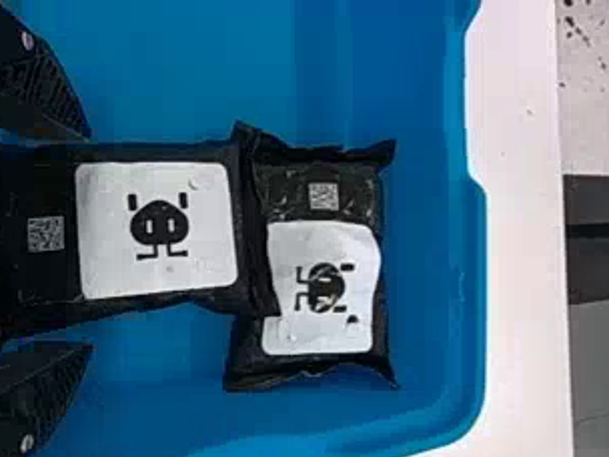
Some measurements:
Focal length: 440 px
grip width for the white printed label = 0.051 meters
